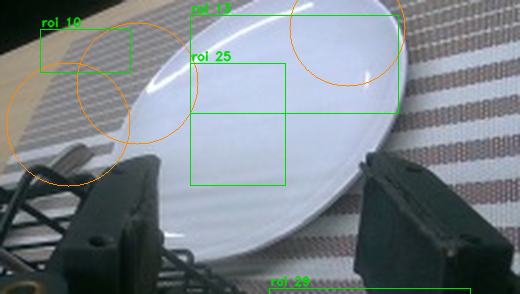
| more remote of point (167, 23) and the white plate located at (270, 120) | point (167, 23) |
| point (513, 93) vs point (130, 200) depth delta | 17 cm |
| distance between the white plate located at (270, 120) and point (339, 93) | 4 cm |
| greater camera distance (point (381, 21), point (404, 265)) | point (381, 21) |
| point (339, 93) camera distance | 31 cm |
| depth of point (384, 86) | 29 cm |
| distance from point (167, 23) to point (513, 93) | 31 cm |
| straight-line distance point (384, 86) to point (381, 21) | 4 cm |
